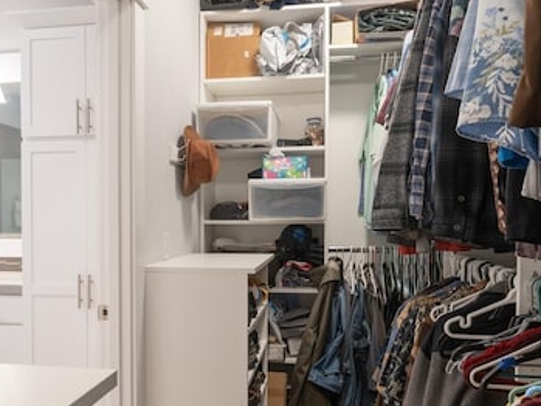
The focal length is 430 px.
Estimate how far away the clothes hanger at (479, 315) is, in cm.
123.3
